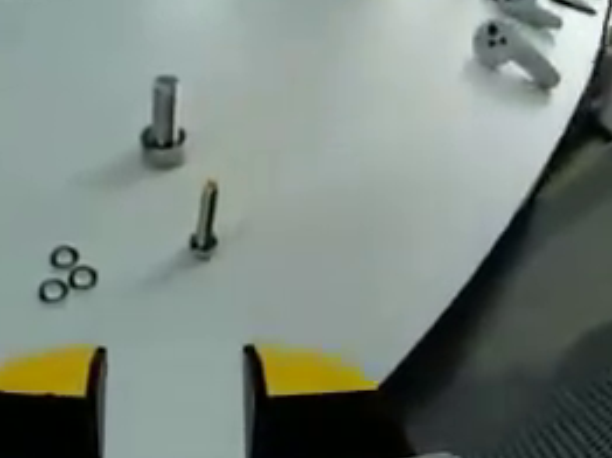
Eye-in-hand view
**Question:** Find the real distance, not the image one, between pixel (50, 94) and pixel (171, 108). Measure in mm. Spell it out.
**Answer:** One hundred forty-seven millimetres

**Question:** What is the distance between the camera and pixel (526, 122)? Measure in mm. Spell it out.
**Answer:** Five hundred twenty-five millimetres

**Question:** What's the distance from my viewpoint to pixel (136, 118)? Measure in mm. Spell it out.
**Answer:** Three hundred ninety millimetres

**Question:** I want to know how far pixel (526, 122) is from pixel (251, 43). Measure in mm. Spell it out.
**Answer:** Three hundred thirty-two millimetres

